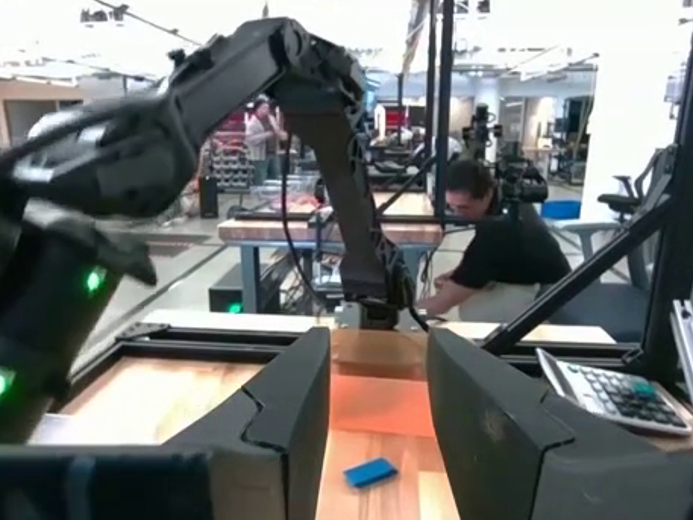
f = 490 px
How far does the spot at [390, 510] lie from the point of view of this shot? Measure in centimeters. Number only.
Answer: 41.9
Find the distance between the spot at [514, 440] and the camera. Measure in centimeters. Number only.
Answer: 6.4
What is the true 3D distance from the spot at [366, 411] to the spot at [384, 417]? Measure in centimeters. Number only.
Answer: 2.0
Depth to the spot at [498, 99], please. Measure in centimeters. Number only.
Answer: 443.8
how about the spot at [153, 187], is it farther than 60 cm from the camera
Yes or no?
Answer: No
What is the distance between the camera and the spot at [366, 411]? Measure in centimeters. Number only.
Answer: 52.3
